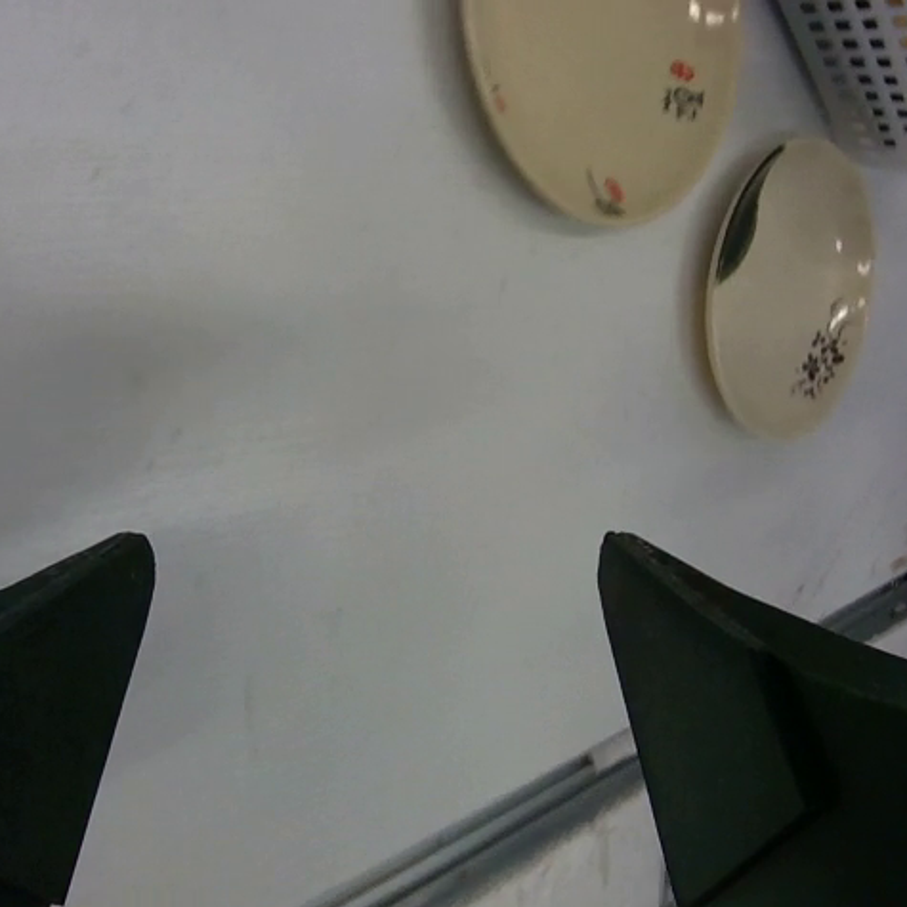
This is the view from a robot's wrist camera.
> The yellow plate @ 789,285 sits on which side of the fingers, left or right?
Right
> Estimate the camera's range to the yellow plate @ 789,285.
0.391m
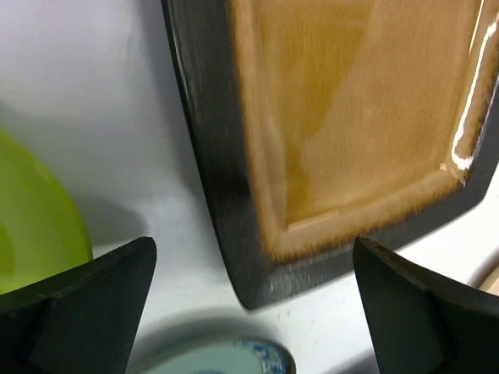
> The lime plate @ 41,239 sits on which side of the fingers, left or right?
Left
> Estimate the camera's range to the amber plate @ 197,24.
0.101m
